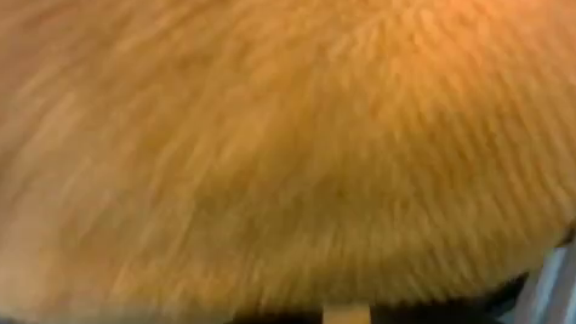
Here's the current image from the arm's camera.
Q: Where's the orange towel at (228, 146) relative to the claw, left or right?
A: left
